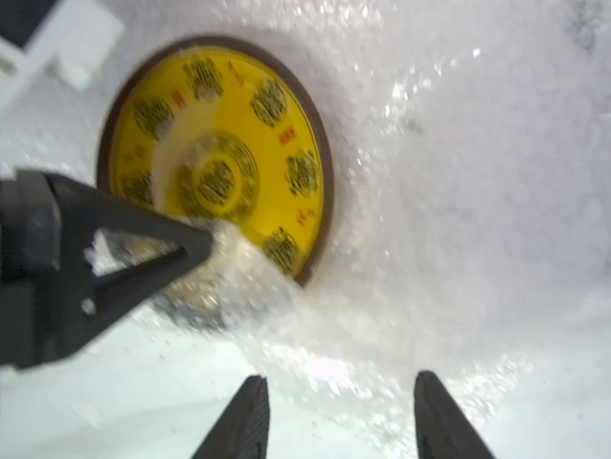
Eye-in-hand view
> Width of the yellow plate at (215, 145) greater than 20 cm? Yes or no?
no
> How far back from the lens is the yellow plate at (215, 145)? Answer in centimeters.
20.7 cm
